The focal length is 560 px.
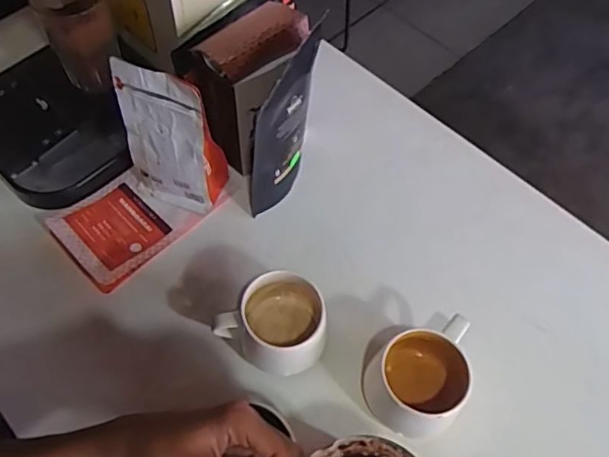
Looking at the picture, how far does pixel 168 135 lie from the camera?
1.832 feet

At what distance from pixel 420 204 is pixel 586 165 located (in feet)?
4.556

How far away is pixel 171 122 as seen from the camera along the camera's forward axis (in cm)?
54.0

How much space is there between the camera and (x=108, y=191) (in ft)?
2.110

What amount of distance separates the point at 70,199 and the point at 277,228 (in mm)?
240

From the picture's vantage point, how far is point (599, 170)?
71.82 inches

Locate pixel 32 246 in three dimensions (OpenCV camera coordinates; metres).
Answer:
(-0.306, 0.020, 0.611)

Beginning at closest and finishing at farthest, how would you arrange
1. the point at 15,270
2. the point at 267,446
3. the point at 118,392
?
the point at 267,446
the point at 118,392
the point at 15,270

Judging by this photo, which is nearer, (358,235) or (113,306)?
(113,306)

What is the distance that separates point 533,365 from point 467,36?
1.643 m

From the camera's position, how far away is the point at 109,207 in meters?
0.629

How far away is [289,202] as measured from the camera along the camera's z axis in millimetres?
658

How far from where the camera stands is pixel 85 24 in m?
0.535

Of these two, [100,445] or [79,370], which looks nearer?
[100,445]

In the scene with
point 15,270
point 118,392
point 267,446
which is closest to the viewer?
point 267,446

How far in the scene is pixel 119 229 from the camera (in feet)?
2.022

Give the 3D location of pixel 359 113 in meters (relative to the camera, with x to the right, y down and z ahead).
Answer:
(0.069, -0.146, 0.716)

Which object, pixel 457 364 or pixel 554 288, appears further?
pixel 554 288

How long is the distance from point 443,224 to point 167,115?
0.333 metres

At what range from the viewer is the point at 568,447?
0.570 meters

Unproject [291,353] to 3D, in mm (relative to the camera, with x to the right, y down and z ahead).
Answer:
(-13, 114, 513)

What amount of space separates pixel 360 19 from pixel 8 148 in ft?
5.092

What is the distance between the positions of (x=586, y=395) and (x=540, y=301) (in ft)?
0.331
